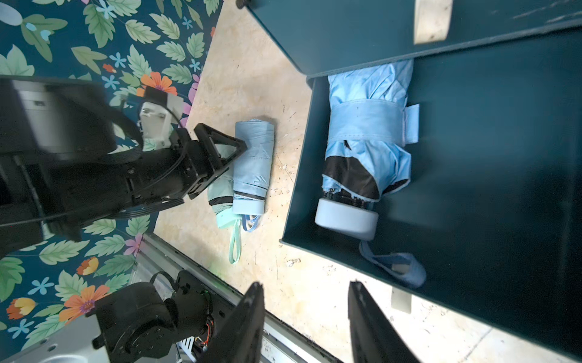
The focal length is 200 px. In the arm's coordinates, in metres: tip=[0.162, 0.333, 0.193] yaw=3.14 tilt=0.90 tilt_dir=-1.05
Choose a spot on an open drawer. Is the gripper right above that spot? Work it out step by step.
Open drawer: pixel (487, 142)
Where the gripper would land: (380, 262)
Error right in the image: about 0.098 m
Error up in the image: about 0.085 m
Image right, in the arm's axes = (cos(yaw), sin(yaw)) = (cos(3.14), sin(3.14)) = (-1.000, 0.002)
Image up, in the arm's axes = (-sin(yaw), cos(yaw)) = (-0.002, -1.000)
Move = error right * image right + error up * image up = 0.098 * (-1.000, 0.002) + 0.085 * (-0.002, -1.000) = (-0.098, -0.085) m
Target = tip + move = (0.162, 0.333) + (-0.098, -0.085) = (0.064, 0.248) m
Distance to move = sqrt((-0.098)^2 + (-0.085)^2) = 0.130 m
Lined up (within 0.02 m)? 0.130 >= 0.02, so no
